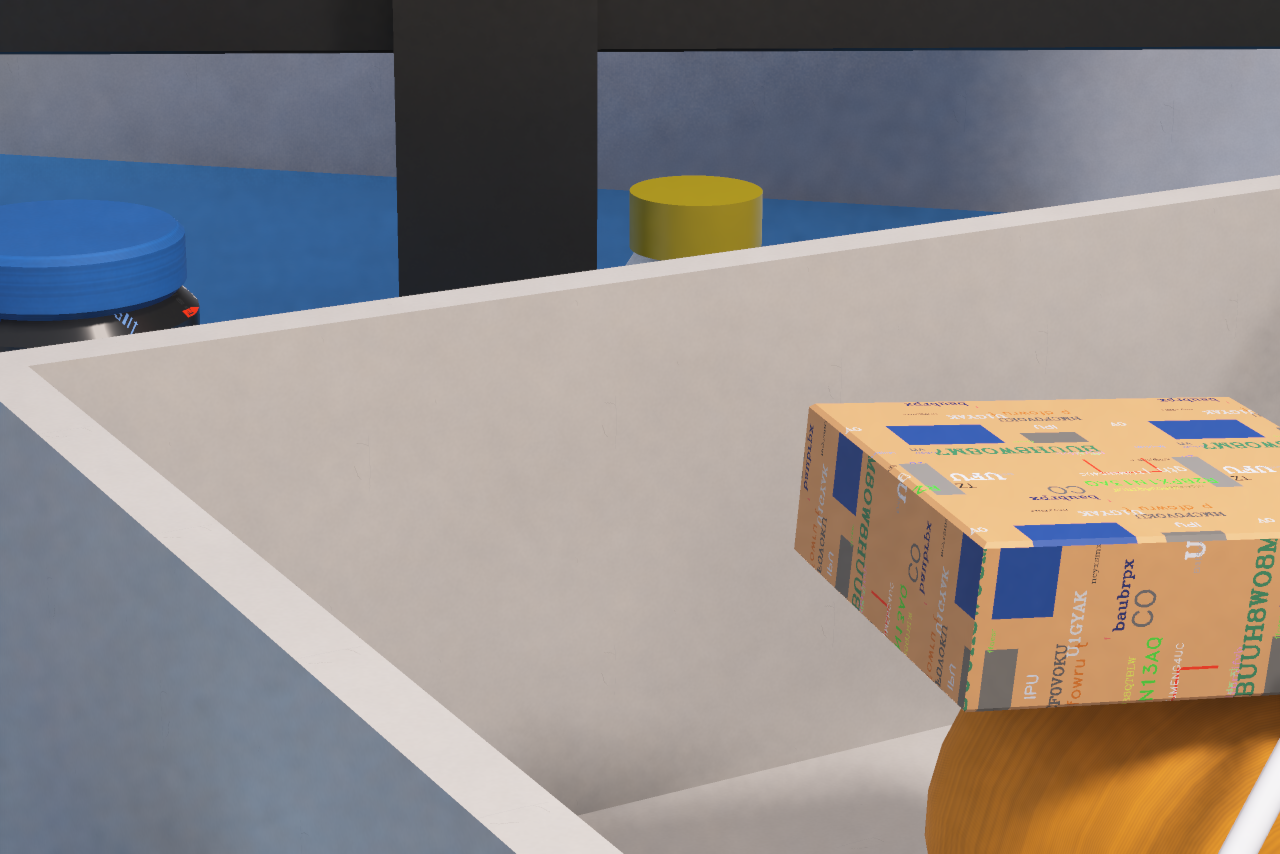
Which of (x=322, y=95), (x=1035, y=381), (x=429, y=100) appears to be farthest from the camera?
(x=322, y=95)

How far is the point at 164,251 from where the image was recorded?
2.091 feet

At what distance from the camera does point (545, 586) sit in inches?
22.64

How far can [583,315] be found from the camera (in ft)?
1.842

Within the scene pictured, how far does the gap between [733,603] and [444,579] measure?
0.234ft

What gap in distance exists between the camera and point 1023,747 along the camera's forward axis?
18.59 inches

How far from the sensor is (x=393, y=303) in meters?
0.547

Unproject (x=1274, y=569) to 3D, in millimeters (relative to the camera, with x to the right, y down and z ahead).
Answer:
(101, 23, 444)

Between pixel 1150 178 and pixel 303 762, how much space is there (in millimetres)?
789

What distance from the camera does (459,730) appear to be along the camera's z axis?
355mm

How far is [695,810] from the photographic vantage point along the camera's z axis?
1.962 feet

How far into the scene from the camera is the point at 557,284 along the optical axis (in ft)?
1.843

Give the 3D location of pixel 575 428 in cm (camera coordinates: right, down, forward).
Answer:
(-1.3, 0.0, 56.8)

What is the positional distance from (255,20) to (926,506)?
381 mm

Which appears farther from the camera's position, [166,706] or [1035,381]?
[1035,381]

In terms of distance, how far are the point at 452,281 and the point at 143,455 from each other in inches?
10.07

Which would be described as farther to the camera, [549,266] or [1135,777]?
[549,266]
